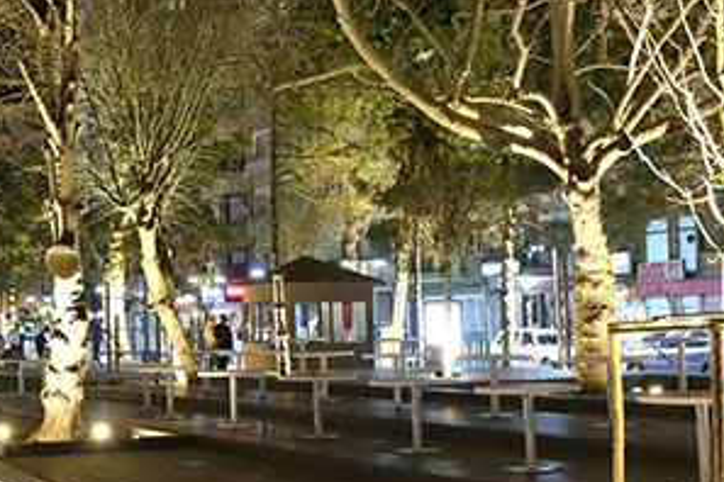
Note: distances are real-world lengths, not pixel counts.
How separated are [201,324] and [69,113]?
155ft

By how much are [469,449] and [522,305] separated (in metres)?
47.2

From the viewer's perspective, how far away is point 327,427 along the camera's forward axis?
73.7 feet

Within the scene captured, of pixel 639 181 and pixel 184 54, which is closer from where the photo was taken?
pixel 184 54

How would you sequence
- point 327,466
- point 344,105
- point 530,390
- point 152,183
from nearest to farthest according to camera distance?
1. point 530,390
2. point 327,466
3. point 152,183
4. point 344,105

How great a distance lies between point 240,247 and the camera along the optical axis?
74741 millimetres

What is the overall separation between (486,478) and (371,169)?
2828cm

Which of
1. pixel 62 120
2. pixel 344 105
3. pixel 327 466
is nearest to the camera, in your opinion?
pixel 327 466

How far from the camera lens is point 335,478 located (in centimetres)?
1674

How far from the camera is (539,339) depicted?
51465 millimetres

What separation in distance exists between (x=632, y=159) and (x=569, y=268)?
1349 centimetres

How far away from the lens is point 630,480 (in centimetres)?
1422

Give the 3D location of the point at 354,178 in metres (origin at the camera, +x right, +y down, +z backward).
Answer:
(-0.21, -1.69, -42.82)

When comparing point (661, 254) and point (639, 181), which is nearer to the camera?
point (639, 181)

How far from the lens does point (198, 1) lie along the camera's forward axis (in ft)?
105

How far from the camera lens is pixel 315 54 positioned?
37.7 m

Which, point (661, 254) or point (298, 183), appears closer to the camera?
point (298, 183)

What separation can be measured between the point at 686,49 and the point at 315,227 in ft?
97.2

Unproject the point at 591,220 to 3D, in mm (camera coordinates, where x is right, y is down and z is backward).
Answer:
(3328, -309, -23614)

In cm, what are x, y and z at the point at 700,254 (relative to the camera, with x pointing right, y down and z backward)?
(1135, 44, -5487)

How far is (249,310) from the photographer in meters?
55.4

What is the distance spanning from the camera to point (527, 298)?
64.9 m

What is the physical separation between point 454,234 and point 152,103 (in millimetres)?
8727
